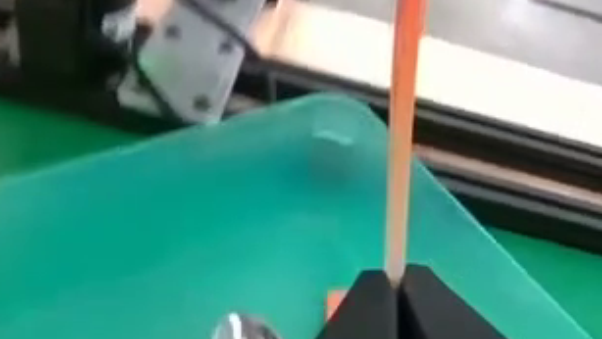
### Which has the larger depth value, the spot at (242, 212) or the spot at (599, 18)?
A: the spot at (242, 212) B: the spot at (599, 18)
B

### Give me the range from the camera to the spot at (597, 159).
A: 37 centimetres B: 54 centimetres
A

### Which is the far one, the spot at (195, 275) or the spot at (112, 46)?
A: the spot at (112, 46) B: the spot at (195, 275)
A

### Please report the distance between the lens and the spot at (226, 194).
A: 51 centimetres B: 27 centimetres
B

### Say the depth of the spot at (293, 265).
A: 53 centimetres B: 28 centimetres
B

